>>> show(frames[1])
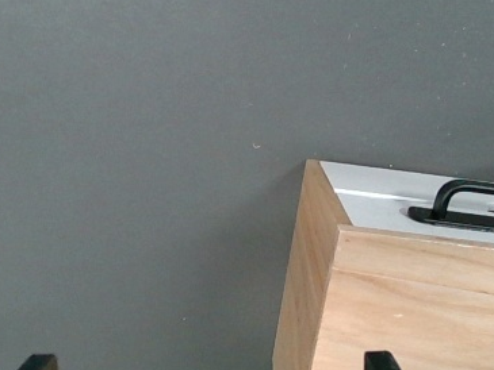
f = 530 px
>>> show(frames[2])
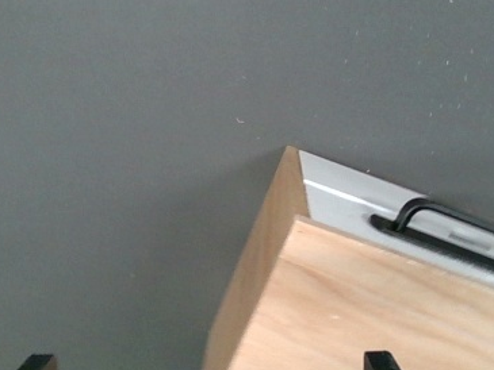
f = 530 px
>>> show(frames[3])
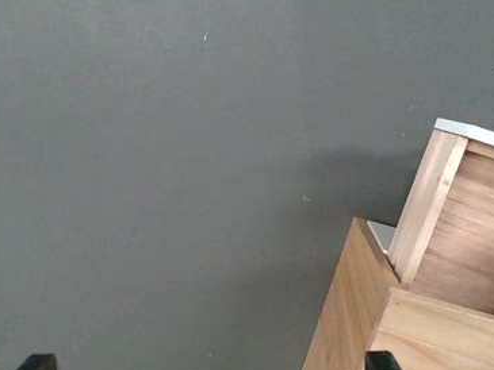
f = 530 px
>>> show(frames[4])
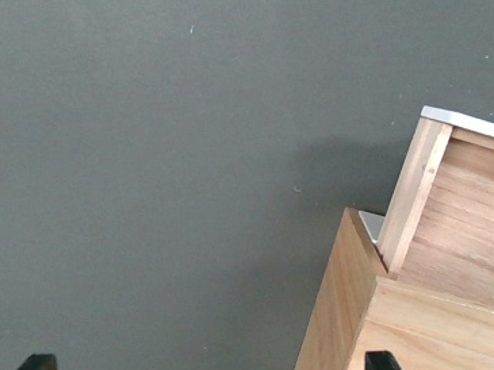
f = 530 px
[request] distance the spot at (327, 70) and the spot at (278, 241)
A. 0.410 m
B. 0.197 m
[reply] B
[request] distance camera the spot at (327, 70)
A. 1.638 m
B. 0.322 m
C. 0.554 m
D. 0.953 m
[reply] C
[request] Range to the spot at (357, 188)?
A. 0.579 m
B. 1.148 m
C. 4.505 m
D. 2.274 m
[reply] A
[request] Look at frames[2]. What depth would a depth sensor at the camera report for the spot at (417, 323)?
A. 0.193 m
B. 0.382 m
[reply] B
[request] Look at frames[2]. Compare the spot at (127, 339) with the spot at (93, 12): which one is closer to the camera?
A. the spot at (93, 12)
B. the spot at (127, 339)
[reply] A
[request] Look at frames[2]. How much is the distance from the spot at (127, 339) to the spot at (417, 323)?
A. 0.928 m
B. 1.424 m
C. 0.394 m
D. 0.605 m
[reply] C
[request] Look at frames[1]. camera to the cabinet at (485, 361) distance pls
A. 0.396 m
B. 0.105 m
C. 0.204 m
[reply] A
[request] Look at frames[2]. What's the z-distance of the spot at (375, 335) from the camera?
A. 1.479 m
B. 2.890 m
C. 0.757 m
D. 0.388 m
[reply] D
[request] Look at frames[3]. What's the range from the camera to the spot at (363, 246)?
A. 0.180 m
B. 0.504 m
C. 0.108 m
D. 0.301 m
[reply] B
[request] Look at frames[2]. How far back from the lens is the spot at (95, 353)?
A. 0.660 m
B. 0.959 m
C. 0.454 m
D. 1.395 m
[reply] A
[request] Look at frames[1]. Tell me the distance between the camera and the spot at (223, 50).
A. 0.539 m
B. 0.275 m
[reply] A
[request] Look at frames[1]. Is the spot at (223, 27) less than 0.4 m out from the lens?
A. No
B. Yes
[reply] A
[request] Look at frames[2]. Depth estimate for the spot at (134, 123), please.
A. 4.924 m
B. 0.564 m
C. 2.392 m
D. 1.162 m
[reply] B
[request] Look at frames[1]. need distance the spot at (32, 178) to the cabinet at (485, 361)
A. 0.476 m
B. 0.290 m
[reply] A
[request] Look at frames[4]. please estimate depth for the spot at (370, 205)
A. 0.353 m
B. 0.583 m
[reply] B
